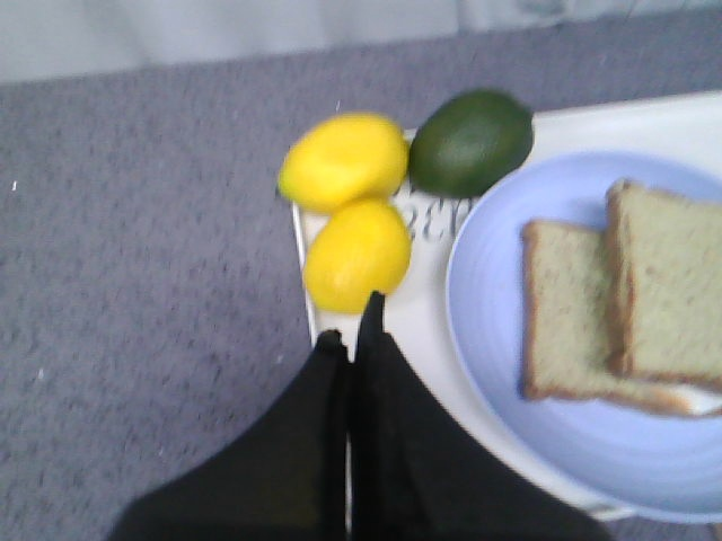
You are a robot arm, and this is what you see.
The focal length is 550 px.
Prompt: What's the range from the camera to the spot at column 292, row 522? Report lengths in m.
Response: 0.056 m

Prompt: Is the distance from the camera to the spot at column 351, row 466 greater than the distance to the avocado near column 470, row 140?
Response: No

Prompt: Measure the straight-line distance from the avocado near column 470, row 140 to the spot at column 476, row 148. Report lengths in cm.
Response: 0.6 cm

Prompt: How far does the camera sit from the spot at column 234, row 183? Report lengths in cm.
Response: 38.3 cm

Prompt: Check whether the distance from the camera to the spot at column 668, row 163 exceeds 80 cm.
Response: No

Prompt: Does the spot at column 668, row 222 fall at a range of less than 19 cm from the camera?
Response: No

